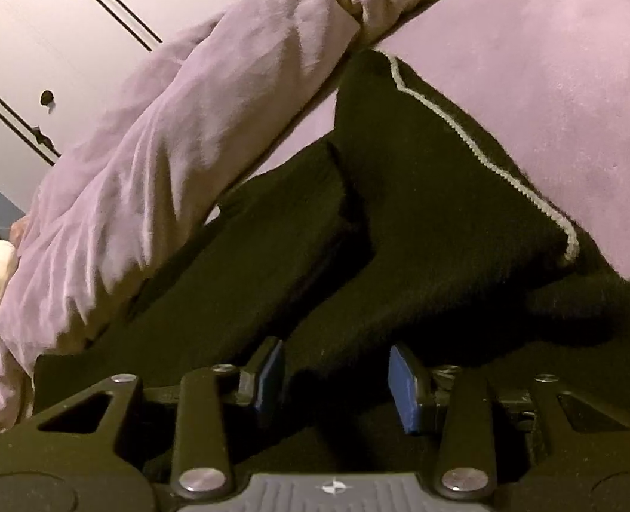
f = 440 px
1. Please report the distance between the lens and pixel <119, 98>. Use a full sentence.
The picture puts pixel <119, 98> at a depth of 72.9 centimeters.
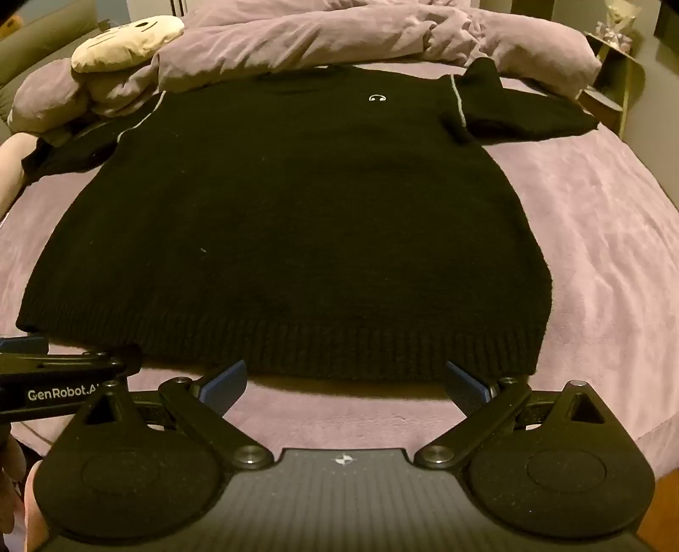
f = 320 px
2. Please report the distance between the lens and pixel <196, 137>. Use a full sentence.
The picture puts pixel <196, 137> at a depth of 39.5 centimeters.
